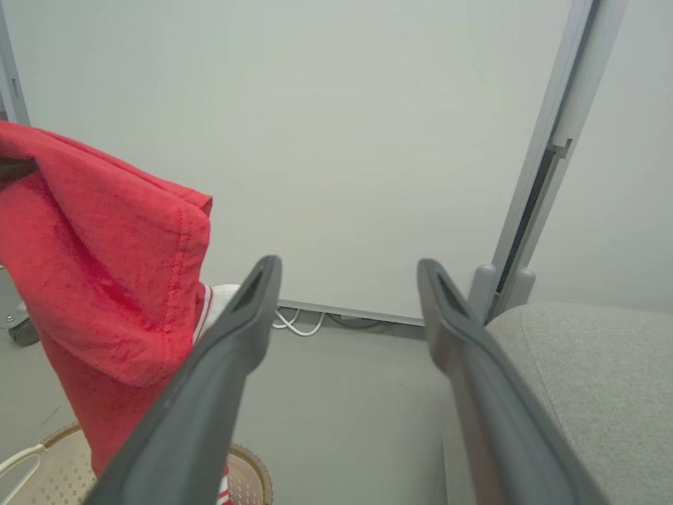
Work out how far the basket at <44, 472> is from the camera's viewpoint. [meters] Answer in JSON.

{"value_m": 0.406}

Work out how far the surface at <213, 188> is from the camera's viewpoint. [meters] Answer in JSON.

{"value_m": 0.696}

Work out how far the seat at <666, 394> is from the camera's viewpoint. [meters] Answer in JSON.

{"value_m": 0.264}

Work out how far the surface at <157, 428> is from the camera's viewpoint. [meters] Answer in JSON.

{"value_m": 0.059}

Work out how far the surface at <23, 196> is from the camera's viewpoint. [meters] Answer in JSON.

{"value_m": 0.151}

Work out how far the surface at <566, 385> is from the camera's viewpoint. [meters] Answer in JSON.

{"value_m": 0.294}

